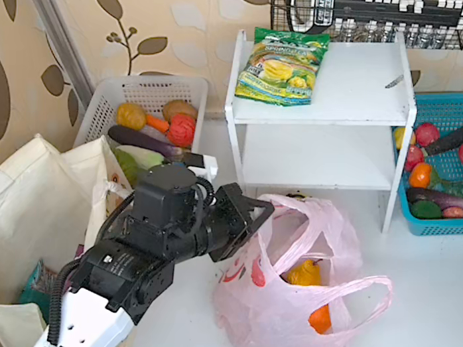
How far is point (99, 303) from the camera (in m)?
0.48
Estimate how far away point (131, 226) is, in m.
0.54
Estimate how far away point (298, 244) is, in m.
0.67
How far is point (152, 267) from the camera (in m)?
0.51
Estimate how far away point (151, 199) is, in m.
0.52
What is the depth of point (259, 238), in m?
0.68
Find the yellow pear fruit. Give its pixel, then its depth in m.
(308, 273), 0.880 m
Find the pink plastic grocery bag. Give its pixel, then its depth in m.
(296, 291), 0.657 m
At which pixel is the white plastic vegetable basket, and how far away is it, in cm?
(98, 119), 111.5 cm
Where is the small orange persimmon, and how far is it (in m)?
(420, 175), 1.045 m
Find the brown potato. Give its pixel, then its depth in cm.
(134, 117), 114.0 cm
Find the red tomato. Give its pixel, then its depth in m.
(182, 129), 1.091 m
